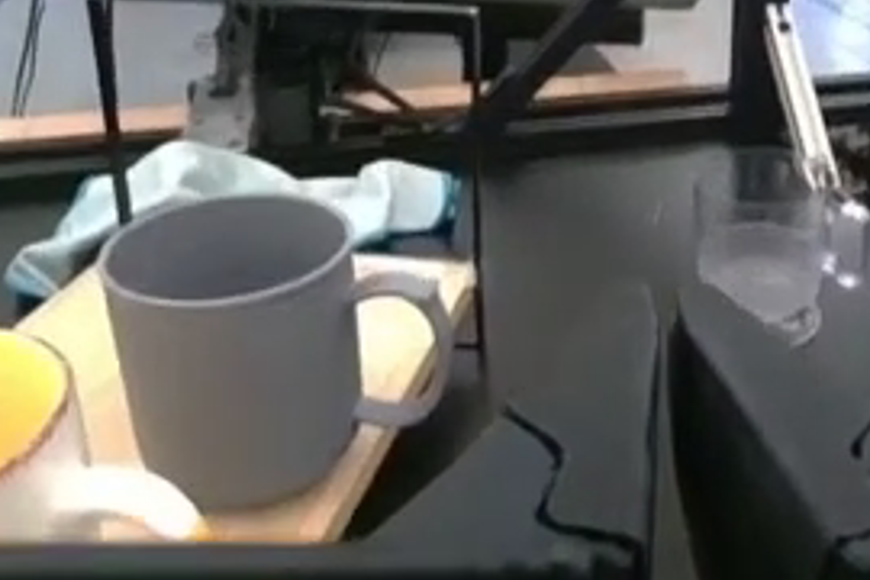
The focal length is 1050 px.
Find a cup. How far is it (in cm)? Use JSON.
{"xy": [259, 414], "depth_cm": 34.8}
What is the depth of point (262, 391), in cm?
34.5
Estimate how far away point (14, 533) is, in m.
0.241
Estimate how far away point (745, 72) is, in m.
0.819
